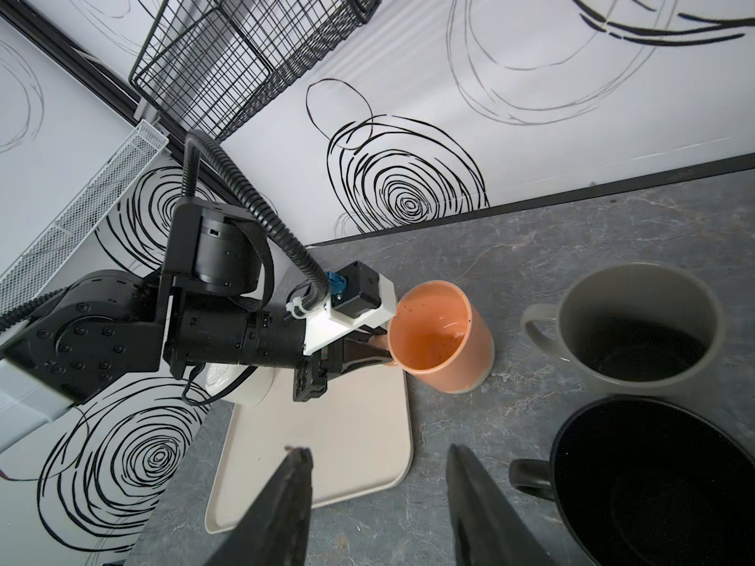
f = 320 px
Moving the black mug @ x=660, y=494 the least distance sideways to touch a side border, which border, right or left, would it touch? right
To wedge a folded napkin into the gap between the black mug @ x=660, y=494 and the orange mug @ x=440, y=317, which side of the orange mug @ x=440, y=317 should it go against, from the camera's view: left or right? right
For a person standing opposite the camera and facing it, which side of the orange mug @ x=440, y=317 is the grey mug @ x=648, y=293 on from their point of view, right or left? left
